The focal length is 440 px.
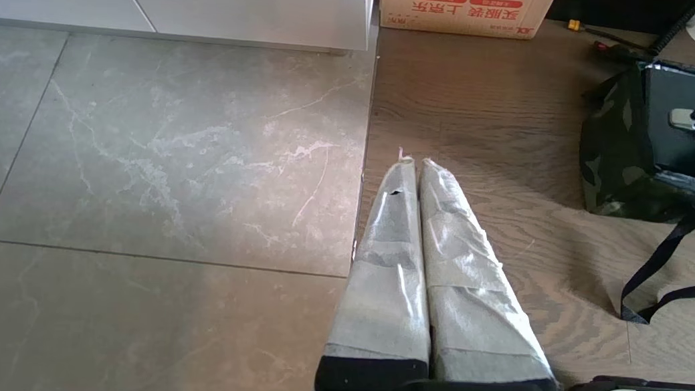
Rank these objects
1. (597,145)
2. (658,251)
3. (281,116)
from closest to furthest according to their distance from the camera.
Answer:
(658,251), (597,145), (281,116)

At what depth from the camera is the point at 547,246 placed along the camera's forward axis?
2.242 feet

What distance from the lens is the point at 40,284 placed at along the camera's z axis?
70.9 centimetres

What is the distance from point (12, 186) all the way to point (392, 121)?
673 mm

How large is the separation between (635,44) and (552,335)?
0.602 metres

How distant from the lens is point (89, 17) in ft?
2.380

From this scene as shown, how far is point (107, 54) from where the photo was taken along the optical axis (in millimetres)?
860

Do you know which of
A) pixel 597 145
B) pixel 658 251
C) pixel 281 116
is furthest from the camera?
pixel 281 116

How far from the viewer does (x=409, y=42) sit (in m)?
0.835

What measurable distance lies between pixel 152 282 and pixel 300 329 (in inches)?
9.75

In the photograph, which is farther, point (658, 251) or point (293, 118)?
point (293, 118)

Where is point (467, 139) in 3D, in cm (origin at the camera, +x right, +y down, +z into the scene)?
(21.8, -10.1, 75.8)

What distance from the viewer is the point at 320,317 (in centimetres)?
66.0

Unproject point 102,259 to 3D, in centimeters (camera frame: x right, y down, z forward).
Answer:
(-39.3, 10.4, 71.3)

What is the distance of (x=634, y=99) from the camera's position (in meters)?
0.597

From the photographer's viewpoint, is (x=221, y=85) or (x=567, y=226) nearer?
(x=567, y=226)

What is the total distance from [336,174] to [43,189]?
0.504 m

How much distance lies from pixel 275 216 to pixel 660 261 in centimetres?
61.6

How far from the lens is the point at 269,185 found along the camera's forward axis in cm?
74.3

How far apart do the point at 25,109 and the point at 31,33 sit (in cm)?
17.9

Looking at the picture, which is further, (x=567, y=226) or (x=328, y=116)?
(x=328, y=116)

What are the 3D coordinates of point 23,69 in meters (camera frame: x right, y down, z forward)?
(-0.620, -0.243, 0.861)

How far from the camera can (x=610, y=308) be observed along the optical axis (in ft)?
2.116
